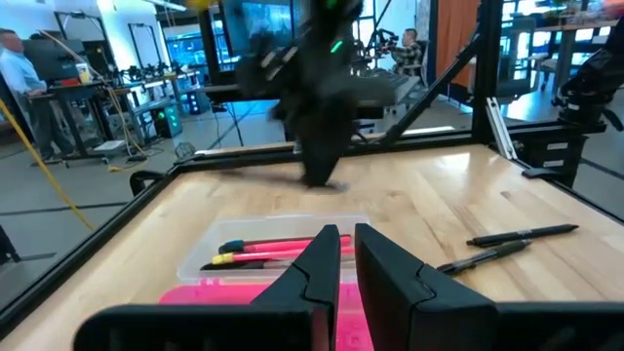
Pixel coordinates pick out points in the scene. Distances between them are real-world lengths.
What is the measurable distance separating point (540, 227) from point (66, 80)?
4.72m

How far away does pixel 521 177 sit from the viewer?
21.56 inches

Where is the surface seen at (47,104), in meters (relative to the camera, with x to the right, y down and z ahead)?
(-3.091, -0.857, 3.609)

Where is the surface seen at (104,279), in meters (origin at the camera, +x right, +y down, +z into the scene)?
(-0.273, 0.130, 0.406)

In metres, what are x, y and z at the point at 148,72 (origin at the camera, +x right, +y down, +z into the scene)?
(-2.414, -1.547, 4.558)

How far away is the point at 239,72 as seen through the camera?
0.877ft

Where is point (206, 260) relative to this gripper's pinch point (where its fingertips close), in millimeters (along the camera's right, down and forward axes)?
(-145, 83, 282)

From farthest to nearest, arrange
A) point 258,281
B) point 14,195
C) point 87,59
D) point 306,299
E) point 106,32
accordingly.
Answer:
point 106,32 > point 87,59 > point 14,195 > point 258,281 > point 306,299

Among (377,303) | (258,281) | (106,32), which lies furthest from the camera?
(106,32)

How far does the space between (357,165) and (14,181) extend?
4.51 metres

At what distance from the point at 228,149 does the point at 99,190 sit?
284.0 cm

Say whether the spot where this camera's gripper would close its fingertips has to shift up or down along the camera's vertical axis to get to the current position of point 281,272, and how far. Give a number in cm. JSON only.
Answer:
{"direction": "down", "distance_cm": 8.6}

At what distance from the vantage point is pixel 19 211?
2761 millimetres

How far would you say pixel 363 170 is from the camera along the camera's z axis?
658mm

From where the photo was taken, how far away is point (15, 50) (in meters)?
3.43

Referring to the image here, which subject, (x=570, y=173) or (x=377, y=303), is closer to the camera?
(x=377, y=303)

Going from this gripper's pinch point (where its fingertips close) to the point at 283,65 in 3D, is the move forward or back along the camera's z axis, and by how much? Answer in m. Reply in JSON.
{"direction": "forward", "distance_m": 0.164}

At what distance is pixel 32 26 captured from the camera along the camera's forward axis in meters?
3.88

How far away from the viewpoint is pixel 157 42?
15.403ft

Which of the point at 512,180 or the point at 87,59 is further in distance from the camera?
the point at 87,59

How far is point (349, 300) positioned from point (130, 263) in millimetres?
311

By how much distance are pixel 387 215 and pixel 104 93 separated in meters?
4.38

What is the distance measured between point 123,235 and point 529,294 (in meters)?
0.56

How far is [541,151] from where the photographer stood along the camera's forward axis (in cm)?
73.8

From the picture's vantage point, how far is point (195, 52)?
15.454ft

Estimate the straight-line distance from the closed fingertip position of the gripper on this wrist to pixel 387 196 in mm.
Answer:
443

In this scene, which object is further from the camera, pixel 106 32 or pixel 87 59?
pixel 106 32
